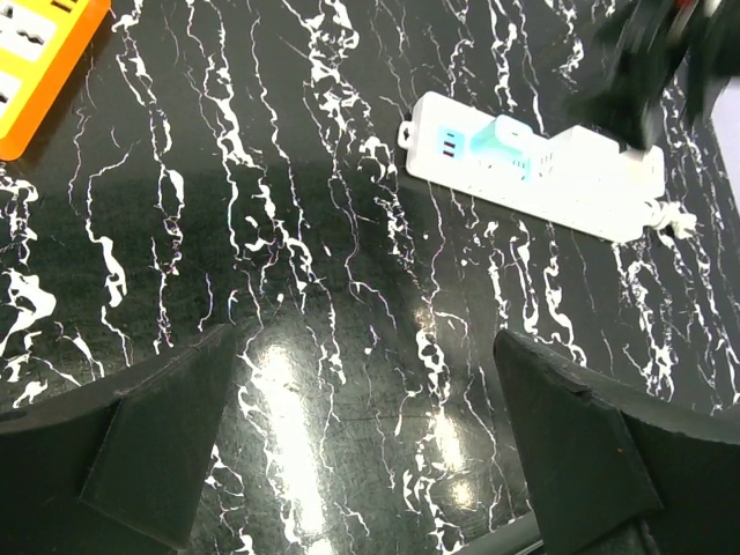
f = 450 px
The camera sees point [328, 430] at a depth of thirty-eight centimetres.
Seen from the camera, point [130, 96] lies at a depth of thirty-five centimetres.
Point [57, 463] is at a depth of six centimetres.
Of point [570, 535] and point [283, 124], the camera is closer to point [570, 535].
